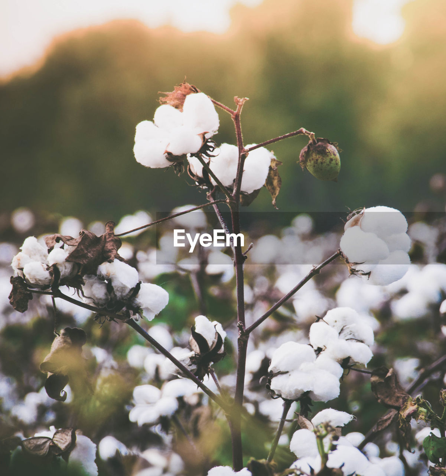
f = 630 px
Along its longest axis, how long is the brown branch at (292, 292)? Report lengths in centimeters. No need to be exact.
11 cm
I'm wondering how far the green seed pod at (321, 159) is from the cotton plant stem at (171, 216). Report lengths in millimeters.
160 mm
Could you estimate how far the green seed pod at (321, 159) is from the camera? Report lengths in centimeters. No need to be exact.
61 cm
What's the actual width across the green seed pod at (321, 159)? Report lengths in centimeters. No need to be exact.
4 cm
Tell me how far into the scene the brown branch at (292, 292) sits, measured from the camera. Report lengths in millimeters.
566 mm
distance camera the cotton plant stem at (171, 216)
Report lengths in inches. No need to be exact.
22 in
